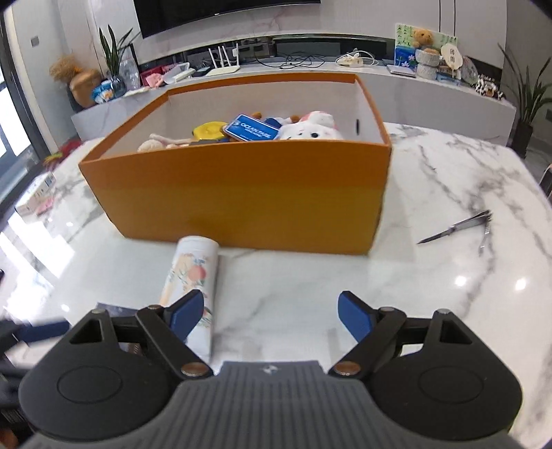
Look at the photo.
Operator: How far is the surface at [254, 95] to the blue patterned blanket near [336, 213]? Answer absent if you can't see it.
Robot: absent
Operator: From the surface at [406, 93], how far is the cluttered counter near [276, 66]? Answer absent if you can't see it.
Robot: 69.3 centimetres
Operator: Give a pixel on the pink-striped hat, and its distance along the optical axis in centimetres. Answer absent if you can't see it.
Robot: absent
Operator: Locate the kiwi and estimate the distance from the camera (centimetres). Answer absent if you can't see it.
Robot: absent
